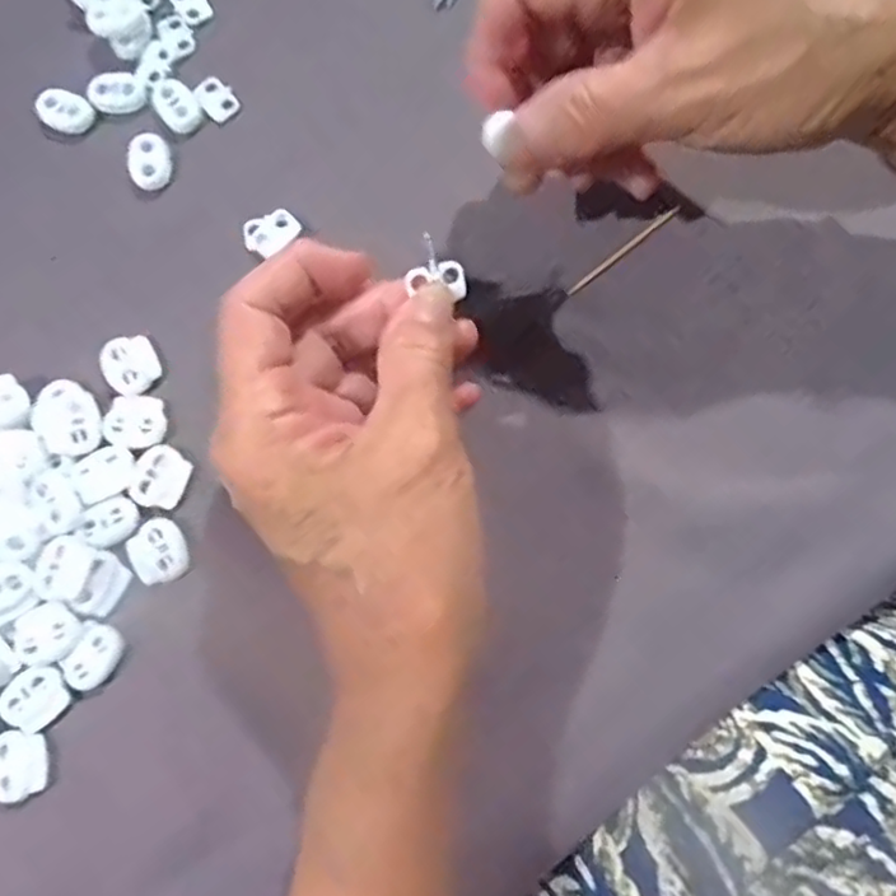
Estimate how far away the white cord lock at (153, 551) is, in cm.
26.9
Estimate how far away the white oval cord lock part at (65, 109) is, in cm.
30.3
